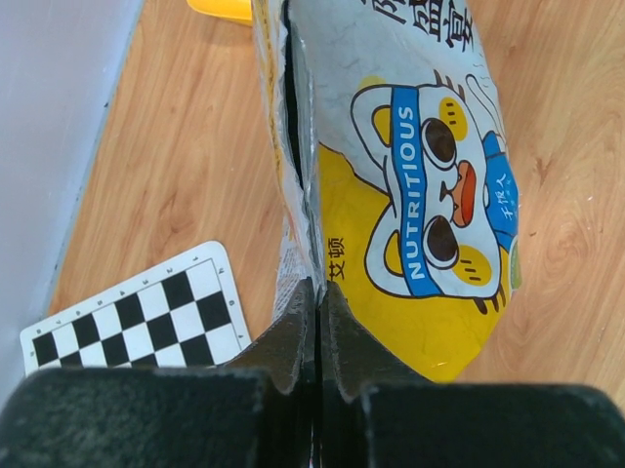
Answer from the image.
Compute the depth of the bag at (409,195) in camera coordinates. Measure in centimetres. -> 18.6 centimeters
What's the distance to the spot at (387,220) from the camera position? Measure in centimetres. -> 18.0 centimeters
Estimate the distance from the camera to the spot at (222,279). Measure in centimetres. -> 46.5 centimeters
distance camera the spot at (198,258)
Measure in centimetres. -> 47.7 centimeters
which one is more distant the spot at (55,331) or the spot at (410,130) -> The spot at (55,331)
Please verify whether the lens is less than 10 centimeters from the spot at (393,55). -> No
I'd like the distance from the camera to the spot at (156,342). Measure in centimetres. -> 49.0 centimeters
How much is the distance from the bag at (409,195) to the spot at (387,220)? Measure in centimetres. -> 1.7 centimeters
